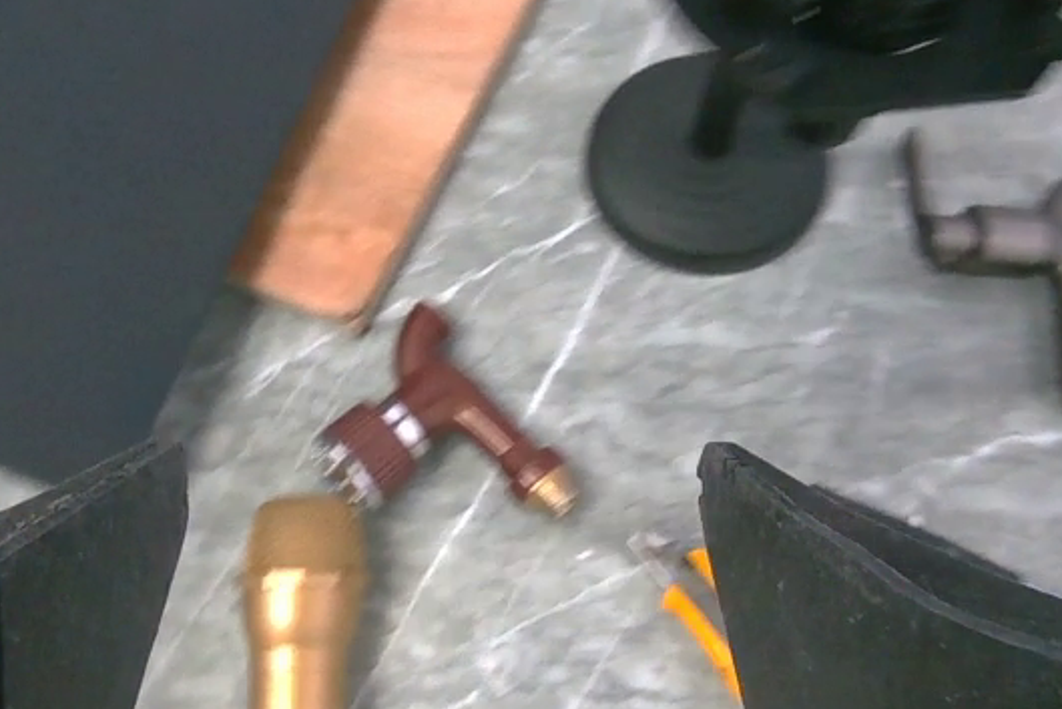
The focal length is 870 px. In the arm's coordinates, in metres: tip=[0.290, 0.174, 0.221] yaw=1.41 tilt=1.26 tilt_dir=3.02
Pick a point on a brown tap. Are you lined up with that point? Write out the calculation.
Brown tap: at (376, 440)
Spot straight below the gripper: (527, 594)
Offset right in the image: about -0.054 m
Offset up in the image: about 0.054 m
Image right, in the arm's axes = (cos(yaw), sin(yaw)) = (cos(1.41), sin(1.41)) = (0.160, 0.987)
Image up, in the arm's axes = (-sin(yaw), cos(yaw)) = (-0.987, 0.160)
Move = offset right * image right + offset up * image up = -0.054 * (0.160, 0.987) + 0.054 * (-0.987, 0.160) = (-0.062, -0.045) m
Target = tip + move = (0.290, 0.174) + (-0.062, -0.045) = (0.228, 0.129) m
Length of the move = sqrt((-0.062)^2 + (-0.045)^2) = 0.077 m
Lined up (within 0.02 m)? 0.077 >= 0.02, so no
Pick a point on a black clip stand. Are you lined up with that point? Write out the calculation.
Black clip stand: at (872, 11)
Spot straight below the gripper: (527, 594)
Offset right in the image: about 0.088 m
Offset up in the image: about 0.093 m
Image right, in the arm's axes = (cos(yaw), sin(yaw)) = (cos(1.41), sin(1.41)) = (0.160, 0.987)
Image up, in the arm's axes = (-sin(yaw), cos(yaw)) = (-0.987, 0.160)
Move = offset right * image right + offset up * image up = 0.088 * (0.160, 0.987) + 0.093 * (-0.987, 0.160) = (-0.078, 0.102) m
Target = tip + move = (0.290, 0.174) + (-0.078, 0.102) = (0.212, 0.276) m
Length of the move = sqrt((-0.078)^2 + 0.102^2) = 0.128 m
Lined up (within 0.02 m)? 0.128 >= 0.02, so no
